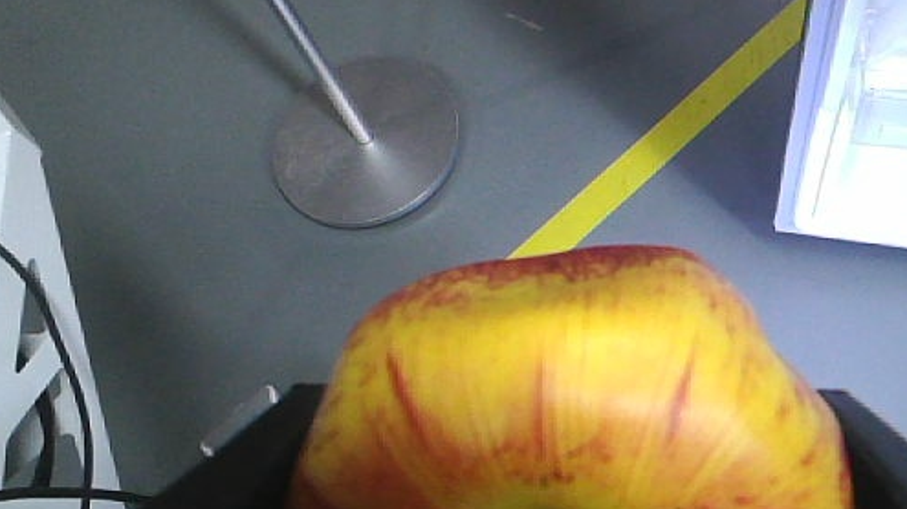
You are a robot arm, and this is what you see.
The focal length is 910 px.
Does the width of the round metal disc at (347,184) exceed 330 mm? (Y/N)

N

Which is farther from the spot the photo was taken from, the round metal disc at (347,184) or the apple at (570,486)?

the round metal disc

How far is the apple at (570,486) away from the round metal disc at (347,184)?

122.2 cm

